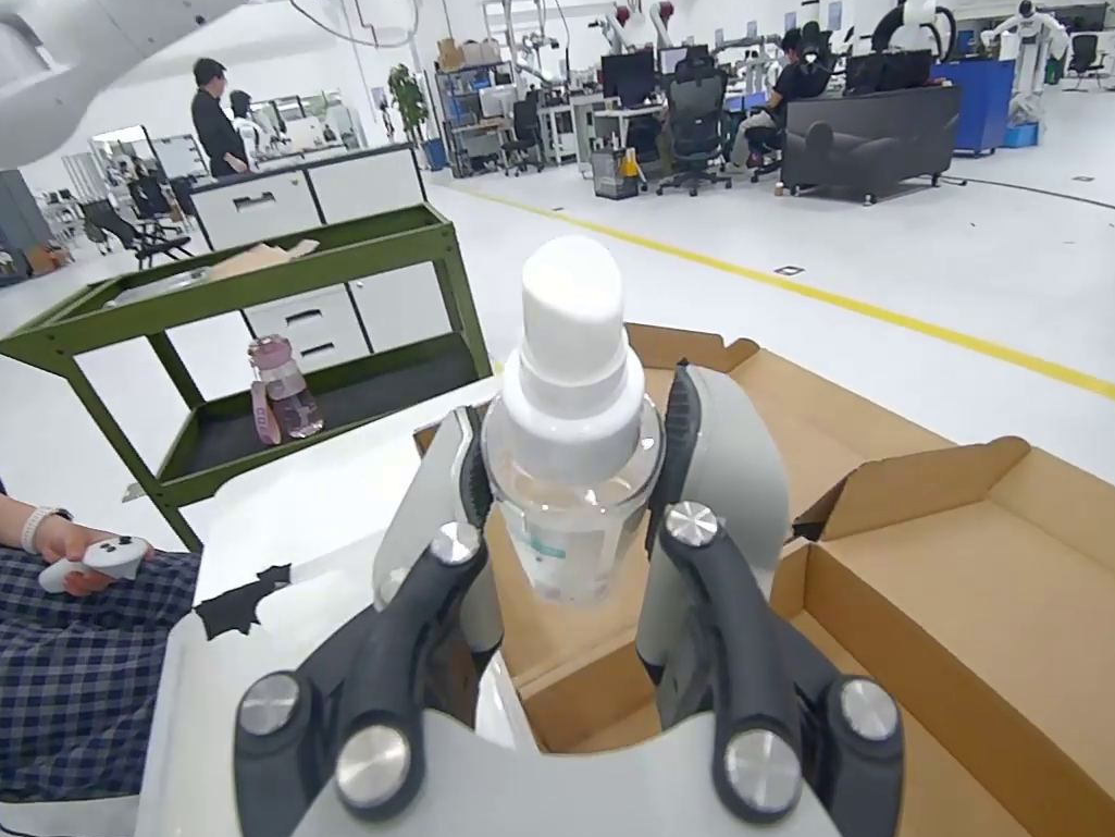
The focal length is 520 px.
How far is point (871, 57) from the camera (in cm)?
314.3
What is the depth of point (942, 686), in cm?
27.5
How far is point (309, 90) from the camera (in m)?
5.631
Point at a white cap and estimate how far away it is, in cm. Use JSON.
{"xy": [572, 384], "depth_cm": 8.7}
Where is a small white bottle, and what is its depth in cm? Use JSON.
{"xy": [572, 432], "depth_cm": 9.3}
